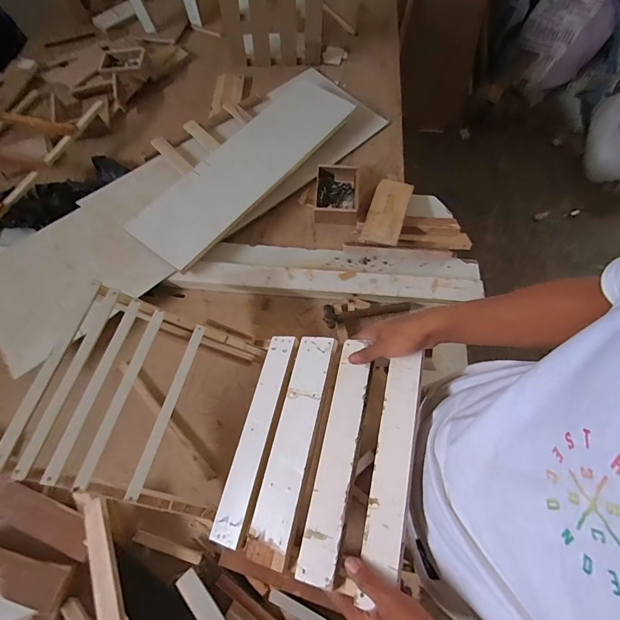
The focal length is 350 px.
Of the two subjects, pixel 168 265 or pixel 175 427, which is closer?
pixel 175 427

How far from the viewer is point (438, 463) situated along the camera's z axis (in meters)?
0.42

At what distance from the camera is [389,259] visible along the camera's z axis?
0.79 m

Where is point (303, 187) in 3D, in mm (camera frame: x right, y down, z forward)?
(-17, -307, 874)

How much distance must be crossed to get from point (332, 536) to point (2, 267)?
815 mm

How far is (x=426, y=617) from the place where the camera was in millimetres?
361

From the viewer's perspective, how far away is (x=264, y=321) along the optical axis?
2.499 ft

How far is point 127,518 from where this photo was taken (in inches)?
23.62

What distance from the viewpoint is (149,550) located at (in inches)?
22.71

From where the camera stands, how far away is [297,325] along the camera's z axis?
2.496ft

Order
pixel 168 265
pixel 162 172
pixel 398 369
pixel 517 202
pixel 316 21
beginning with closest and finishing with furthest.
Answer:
pixel 398 369 < pixel 168 265 < pixel 162 172 < pixel 316 21 < pixel 517 202

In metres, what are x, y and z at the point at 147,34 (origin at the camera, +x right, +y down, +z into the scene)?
(-0.524, -0.891, 1.125)

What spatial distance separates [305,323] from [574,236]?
1.65m

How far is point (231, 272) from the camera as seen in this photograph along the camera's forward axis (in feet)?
2.45

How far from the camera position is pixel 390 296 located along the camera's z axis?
29.60 inches

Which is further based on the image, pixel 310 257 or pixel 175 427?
pixel 310 257

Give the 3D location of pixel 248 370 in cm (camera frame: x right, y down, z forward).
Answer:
(-12.3, 12.2, 70.1)

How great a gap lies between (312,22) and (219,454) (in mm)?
1172

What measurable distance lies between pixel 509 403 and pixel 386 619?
257mm

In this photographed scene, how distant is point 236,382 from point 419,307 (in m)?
0.42

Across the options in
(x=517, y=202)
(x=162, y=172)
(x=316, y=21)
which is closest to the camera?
(x=162, y=172)

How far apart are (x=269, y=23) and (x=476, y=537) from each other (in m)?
1.28
